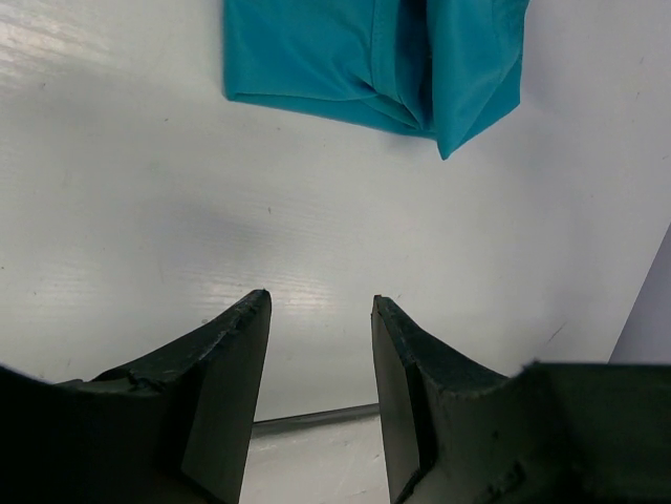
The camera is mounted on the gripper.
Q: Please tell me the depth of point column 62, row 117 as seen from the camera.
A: 19.3 centimeters
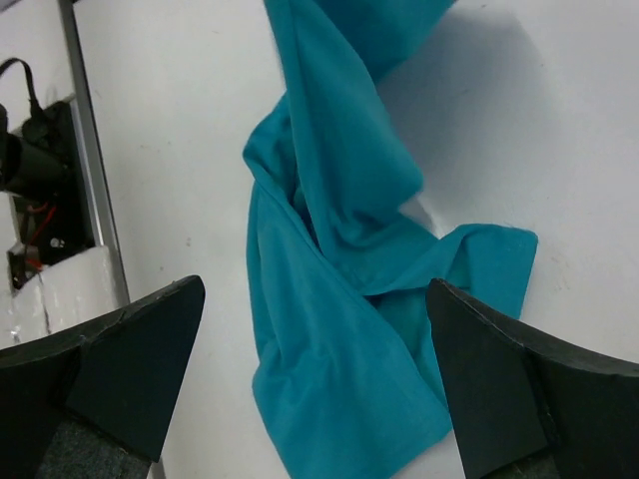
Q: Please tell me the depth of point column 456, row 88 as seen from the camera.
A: 35.0 centimeters
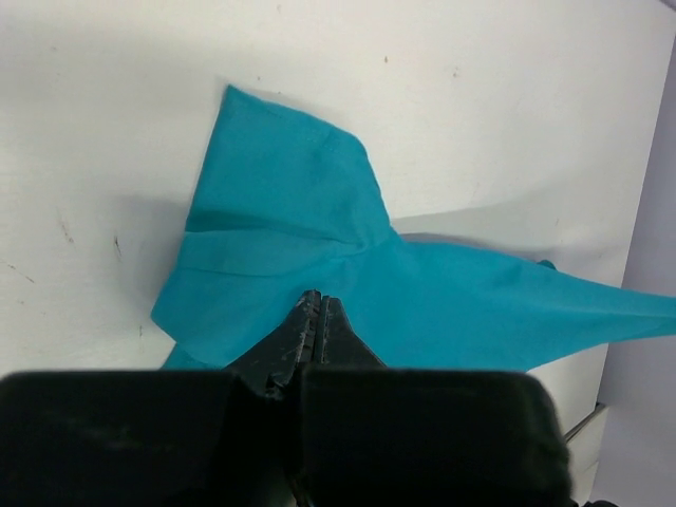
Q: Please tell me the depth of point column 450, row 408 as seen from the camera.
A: 3.2 centimeters
